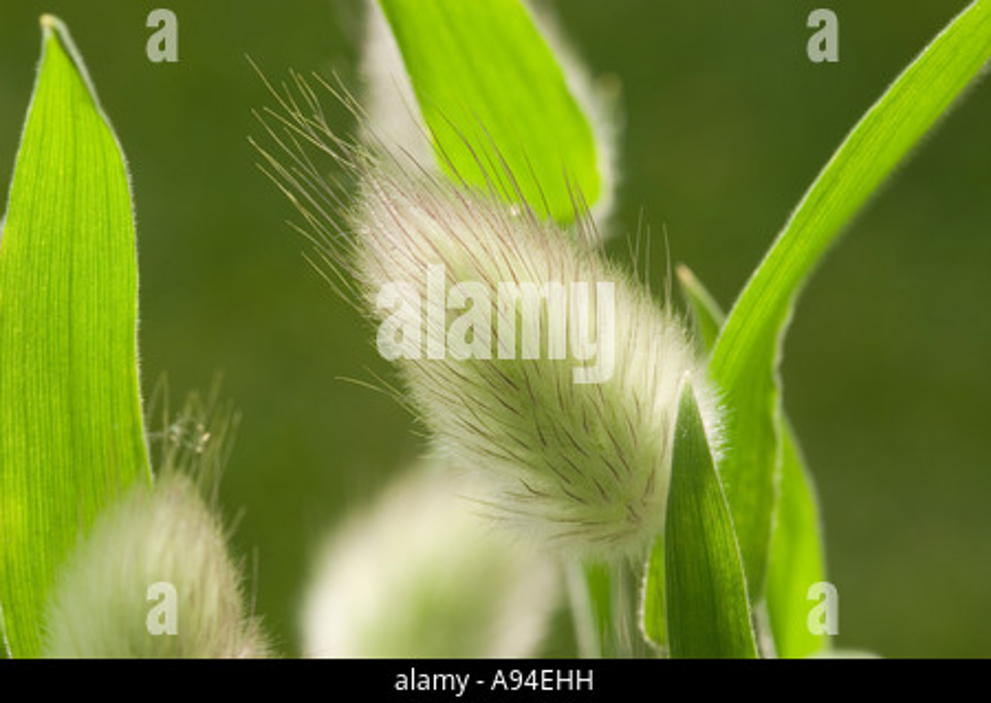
1. What's the span of the hare's tail grass flower head seen at [501, 333] along its longest direction, in centimetres?
Looks like 4.3cm.
2. Based on this photo, what's the distance between the hare's tail grass flower head seen at [501, 333] and the soft white tuft seen at [426, 580], in centimetres?
Just about 3.4cm.
3. Now determine: the hare's tail grass flower head seen at [501, 333] or the soft white tuft seen at [426, 580], which is farther from the camera?
It's the soft white tuft.
